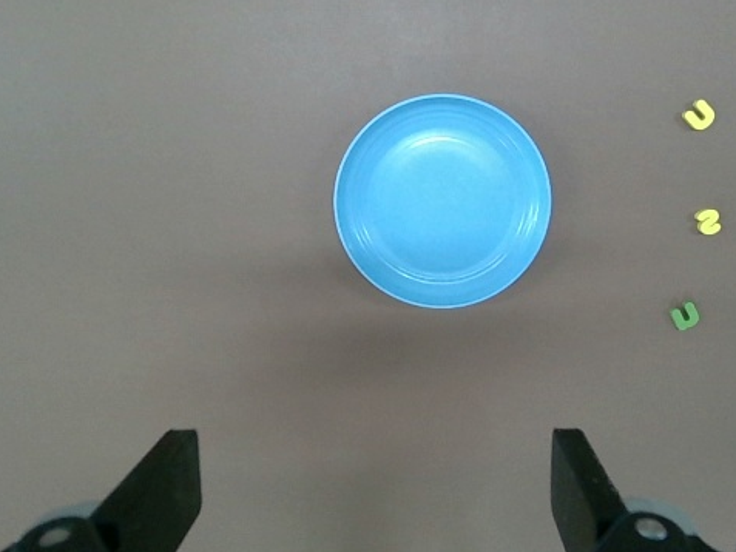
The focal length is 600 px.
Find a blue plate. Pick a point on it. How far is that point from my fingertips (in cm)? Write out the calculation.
Where the fingertips would meet: at (377, 442), depth ≈ 16.4 cm
Blue plate: at (443, 187), depth ≈ 56.3 cm
Forward = object depth - fingertip depth = 56.3 - 16.4 = 39.9 cm
Right of the fingertips ≈ 3.7 cm
Down from the fingertips ≈ -9.0 cm
Total distance = sqrt(forward^2 + right^2 + down^2) = sqrt(39.9^2 + 3.7^2 + (-9.0)^2) = 41.1 cm
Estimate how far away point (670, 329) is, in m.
0.591
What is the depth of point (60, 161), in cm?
56.1
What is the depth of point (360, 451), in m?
0.606
